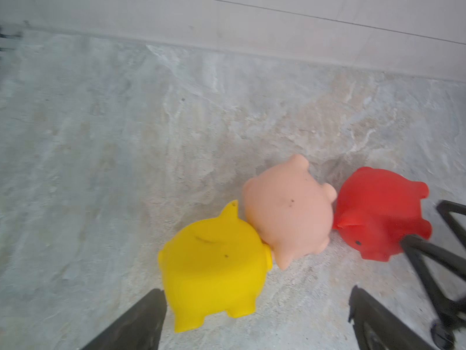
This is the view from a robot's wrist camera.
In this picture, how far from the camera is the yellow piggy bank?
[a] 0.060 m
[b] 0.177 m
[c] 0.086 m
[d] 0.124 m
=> [b]
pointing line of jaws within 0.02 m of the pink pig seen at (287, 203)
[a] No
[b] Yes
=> [a]
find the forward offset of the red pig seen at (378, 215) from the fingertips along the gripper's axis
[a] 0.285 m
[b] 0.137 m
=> [b]
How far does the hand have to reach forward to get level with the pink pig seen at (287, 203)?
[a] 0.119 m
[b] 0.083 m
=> [a]
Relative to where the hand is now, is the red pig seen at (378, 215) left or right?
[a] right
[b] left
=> [a]
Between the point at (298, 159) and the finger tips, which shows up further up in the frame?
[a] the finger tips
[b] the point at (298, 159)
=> [b]
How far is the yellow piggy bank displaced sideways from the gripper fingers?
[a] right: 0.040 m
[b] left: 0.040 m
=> [b]
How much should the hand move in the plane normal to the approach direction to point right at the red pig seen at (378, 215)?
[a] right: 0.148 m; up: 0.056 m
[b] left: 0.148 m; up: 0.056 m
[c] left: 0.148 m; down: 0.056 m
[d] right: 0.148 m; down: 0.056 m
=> [d]
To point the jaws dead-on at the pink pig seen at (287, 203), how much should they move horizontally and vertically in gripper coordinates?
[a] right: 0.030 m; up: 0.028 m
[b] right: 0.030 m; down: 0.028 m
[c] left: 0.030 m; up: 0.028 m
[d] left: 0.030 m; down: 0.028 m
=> [b]
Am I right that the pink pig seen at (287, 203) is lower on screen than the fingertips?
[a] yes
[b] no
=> [b]
